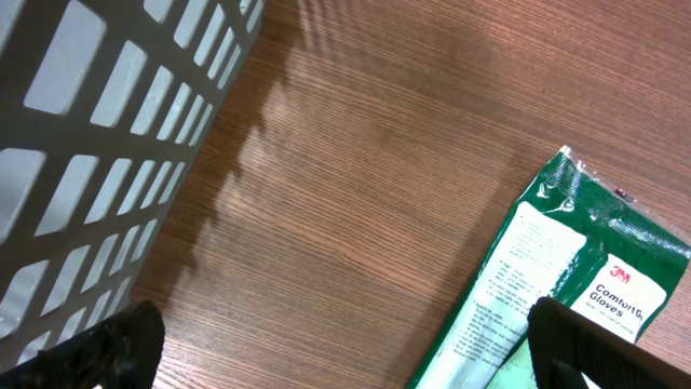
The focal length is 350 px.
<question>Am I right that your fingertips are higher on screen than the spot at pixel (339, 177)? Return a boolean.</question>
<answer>False</answer>
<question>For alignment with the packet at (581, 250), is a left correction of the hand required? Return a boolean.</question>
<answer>False</answer>
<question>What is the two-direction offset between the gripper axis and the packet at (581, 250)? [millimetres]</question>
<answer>Right: 165mm, then down: 70mm</answer>
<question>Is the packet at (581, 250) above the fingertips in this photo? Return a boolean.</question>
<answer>True</answer>
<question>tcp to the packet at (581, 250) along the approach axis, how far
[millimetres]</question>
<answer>Around 133mm</answer>
